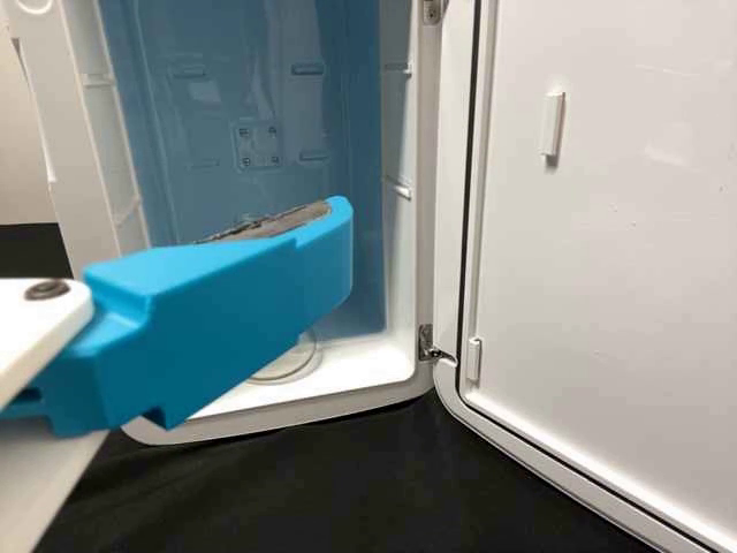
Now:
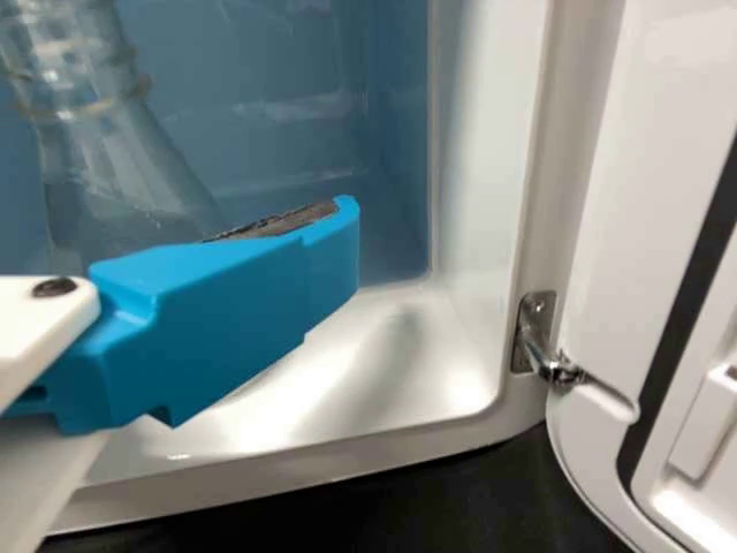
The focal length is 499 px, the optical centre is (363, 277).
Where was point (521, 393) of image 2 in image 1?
[424, 371]
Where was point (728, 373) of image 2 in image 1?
[475, 340]
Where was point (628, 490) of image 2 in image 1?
[460, 397]
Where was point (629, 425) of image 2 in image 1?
[455, 368]
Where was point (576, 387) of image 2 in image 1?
[440, 359]
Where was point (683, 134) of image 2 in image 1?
[450, 269]
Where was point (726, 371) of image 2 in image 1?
[474, 339]
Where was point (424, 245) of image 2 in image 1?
[383, 314]
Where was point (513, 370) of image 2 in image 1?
[419, 359]
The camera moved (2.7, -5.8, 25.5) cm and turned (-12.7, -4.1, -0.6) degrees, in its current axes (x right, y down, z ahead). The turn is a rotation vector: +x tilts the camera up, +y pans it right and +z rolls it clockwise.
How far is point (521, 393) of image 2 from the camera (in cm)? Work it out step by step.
Same point in image 1: (424, 371)
Lens distortion: small
Without the rotation = (424, 371) rotated by (12.7, 4.1, 0.6) degrees = (459, 260)
Disparity in y = 260 - 393 = -133 px
Pixels from centre = 260 - 277 = -17 px
Depth = (focal length * move down - pixels from centre * move ahead) / disparity = (499 * (-5.8) - (-17) * 25.5) / (-133) = (-2894.2 - (-433.5)) / (-133) = -2460.7 / (-133) = 18.5 cm
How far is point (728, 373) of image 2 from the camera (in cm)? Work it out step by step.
Same point in image 1: (475, 340)
Lens distortion: small
Without the rotation = (475, 340) rotated by (12.7, 4.1, 0.6) degrees = (513, 230)
Disparity in x = 513 - 728 = -215 px
Pixels from centre = 513 - 363 = 150 px
Depth = (focal length * move right - pixels from centre * move ahead) / disparity = (499 * 2.7 - 150 * 25.5) / (-215) = (1347.3 - 3825) / (-215) = -2477.7 / (-215) = 11.5 cm
